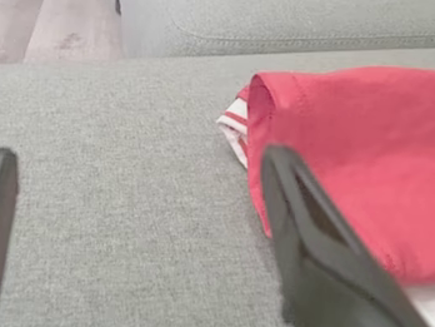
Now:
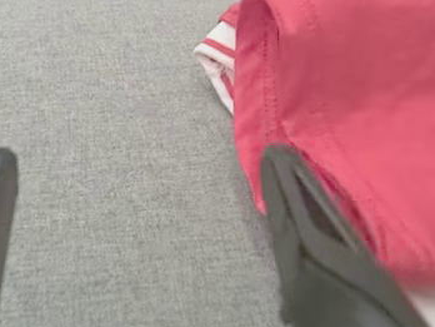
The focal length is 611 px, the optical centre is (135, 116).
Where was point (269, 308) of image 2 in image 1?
[275, 308]
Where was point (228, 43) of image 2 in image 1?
[243, 115]
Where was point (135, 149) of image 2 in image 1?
[171, 196]
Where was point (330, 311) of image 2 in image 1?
on the gripper
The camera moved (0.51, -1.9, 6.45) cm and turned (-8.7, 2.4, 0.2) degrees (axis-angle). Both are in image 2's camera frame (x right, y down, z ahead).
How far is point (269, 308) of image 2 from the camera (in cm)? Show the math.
In image 1: (275, 308)
Lens distortion: small
Corrected for the turn = (275, 308) rotated by (8.7, -2.4, -0.2) degrees = (244, 208)
Disparity in y = 208 - 308 = -100 px
Pixels from centre = 208 - 116 = 92 px
Depth = (focal length · move down - pixels from centre · move ahead) / disparity = (611 · (-1.9) - 92 · 6.45) / (-100) = (-1160.9 - 593.4) / (-100) = -1754.3 / (-100) = 17.5 cm
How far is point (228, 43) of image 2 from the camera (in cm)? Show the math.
In image 1: (243, 115)
Lens distortion: small
Corrected for the turn = (243, 115) rotated by (8.7, -2.4, -0.2) degrees = (218, 21)
Disparity in y = 21 - 43 = -22 px
Pixels from centre = 21 - 116 = -95 px
Depth = (focal length · move down - pixels from centre · move ahead) / disparity = (611 · (-1.9) - (-95) · 6.45) / (-22) = (-1160.9 - (-612.75)) / (-22) = -548.15 / (-22) = 24.9 cm
